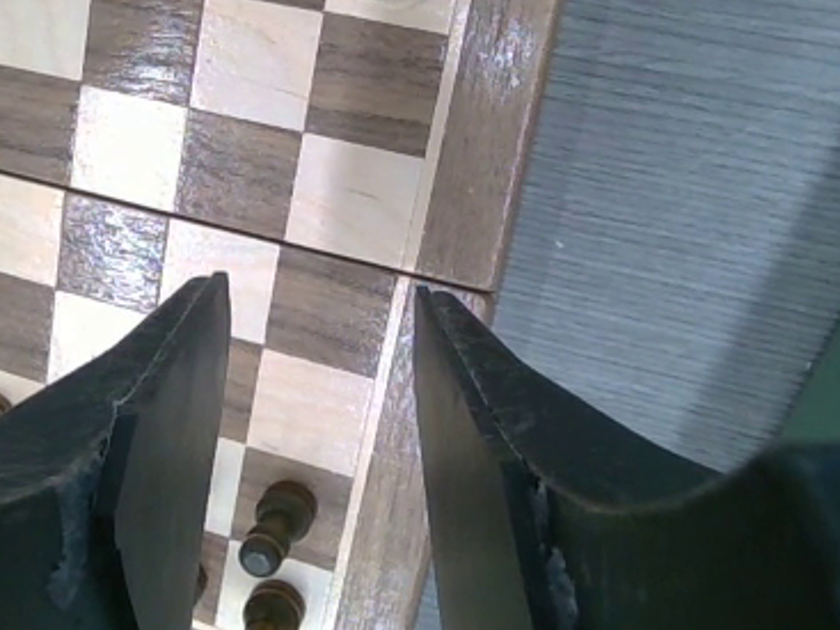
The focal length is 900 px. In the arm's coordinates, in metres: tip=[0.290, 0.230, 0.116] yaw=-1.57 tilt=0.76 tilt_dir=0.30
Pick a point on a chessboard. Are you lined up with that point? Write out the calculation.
Chessboard: at (5, 138)
Spot straight below the gripper: (401, 229)
Gap right in the picture ≈ -0.108 m
Gap up in the picture ≈ 0.019 m
Picture right, in the arm's axes = (cos(yaw), sin(yaw)) = (cos(-1.57), sin(-1.57)) = (0.001, -1.000)
Picture up, in the arm's axes = (-sin(yaw), cos(yaw)) = (1.000, 0.001)
Move = gap right × picture right + gap up × picture up = -0.108 × (0.001, -1.000) + 0.019 × (1.000, 0.001) = (0.019, 0.108) m
Goal = tip + move = (0.290, 0.230) + (0.019, 0.108) = (0.309, 0.338) m
Distance to move = √(0.019² + 0.108²) = 0.110 m
Lined up (within 0.02 m)? 0.110 ≥ 0.02, so no
